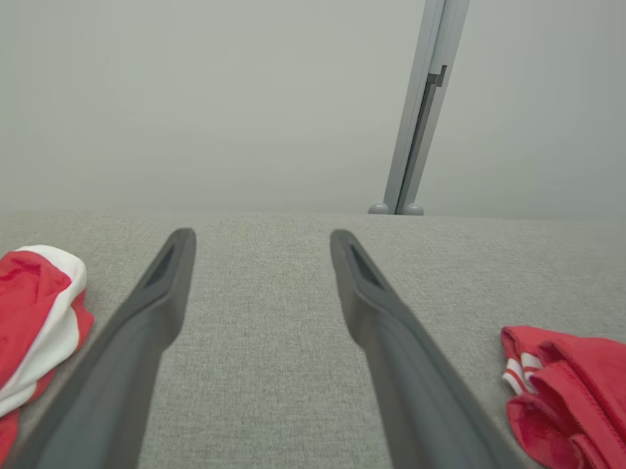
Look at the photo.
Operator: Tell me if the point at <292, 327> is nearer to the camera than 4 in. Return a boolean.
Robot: false
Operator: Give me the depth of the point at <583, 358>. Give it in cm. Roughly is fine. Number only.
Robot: 20
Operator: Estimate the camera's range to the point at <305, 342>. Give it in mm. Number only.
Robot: 236
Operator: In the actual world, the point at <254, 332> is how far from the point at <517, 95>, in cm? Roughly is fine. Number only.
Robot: 64
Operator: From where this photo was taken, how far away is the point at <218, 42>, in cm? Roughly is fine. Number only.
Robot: 54
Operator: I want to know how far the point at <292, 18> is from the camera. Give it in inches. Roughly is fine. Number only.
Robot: 21
